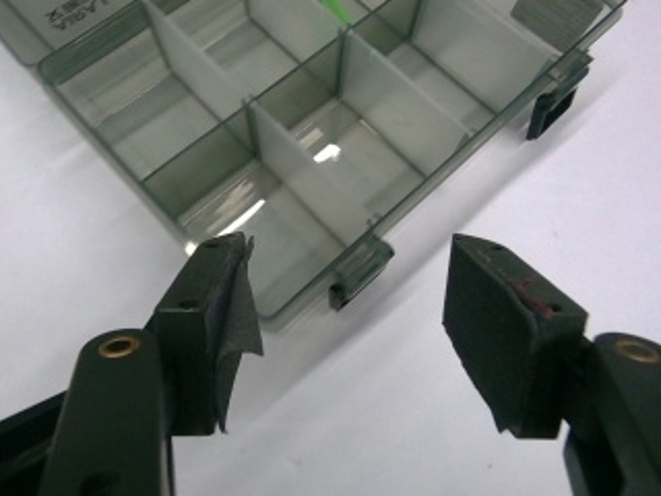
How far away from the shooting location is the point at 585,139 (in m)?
0.21

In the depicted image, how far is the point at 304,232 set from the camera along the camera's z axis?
18.8 centimetres

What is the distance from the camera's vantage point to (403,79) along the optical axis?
6.53 inches

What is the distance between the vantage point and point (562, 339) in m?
0.07

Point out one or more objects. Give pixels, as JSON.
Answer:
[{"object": "box", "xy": [300, 133]}]

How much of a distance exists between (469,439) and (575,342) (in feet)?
0.38

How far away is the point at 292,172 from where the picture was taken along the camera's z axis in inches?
6.88

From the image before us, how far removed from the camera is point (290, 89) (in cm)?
17.1

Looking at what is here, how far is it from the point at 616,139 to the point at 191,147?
7.56 inches

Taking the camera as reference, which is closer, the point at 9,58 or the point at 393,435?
the point at 393,435

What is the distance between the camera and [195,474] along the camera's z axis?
15.7 cm

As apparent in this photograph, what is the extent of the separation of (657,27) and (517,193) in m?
0.13

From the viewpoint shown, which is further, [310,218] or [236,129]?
[310,218]

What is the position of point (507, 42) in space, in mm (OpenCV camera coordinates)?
(70, -82, 181)

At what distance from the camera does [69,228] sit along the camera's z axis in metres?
0.18

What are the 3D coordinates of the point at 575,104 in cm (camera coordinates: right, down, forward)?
(11.6, -6.8, 21.9)

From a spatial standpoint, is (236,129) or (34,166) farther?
(34,166)

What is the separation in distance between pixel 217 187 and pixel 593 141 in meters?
0.17
